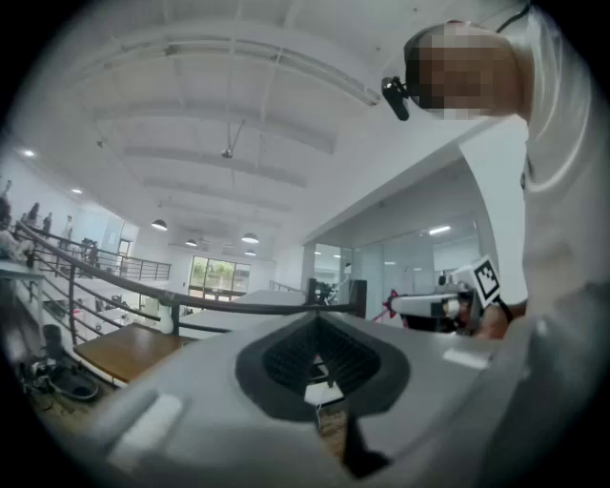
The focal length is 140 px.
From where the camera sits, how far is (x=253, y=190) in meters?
4.27

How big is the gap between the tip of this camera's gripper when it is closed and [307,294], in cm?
282.7

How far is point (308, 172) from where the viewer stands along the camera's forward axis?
3.53 m

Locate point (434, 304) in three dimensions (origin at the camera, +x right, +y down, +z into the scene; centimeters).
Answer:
(18.5, 9.3, 16.7)

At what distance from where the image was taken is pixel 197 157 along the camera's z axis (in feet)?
9.14

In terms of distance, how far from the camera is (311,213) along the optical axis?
3.17 m

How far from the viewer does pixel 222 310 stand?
954 millimetres

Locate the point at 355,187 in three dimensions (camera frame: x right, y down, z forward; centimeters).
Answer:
(57.4, -71.6, 174.7)

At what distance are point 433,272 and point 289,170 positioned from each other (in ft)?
13.05

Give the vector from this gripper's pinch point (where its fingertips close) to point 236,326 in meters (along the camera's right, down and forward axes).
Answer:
(-1.278, 1.396, 2.015)

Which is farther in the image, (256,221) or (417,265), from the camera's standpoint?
(256,221)

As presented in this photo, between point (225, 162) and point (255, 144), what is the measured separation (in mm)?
1066

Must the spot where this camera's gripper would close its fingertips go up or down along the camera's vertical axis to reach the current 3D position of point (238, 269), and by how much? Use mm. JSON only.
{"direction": "down", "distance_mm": 1365}

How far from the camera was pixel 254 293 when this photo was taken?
2423 millimetres

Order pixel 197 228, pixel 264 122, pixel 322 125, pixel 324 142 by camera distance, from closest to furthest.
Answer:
1. pixel 264 122
2. pixel 322 125
3. pixel 324 142
4. pixel 197 228

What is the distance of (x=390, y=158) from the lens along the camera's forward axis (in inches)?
48.39

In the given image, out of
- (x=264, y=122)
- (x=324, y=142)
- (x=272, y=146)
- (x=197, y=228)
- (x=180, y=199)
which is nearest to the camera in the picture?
(x=264, y=122)

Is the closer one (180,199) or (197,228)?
(180,199)

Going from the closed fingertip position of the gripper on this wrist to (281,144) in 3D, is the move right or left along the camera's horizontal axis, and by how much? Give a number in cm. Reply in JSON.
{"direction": "left", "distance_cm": 61.2}

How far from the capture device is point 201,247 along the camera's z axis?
6480 mm

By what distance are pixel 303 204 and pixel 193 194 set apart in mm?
4093

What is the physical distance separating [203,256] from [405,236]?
28.179 ft

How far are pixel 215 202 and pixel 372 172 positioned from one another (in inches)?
217.60

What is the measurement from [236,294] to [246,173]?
612.7 cm

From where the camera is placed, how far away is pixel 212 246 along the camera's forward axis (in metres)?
6.46

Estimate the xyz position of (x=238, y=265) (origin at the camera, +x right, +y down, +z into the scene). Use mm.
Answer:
(-3836, 1221, 7200)

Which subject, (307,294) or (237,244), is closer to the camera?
(307,294)
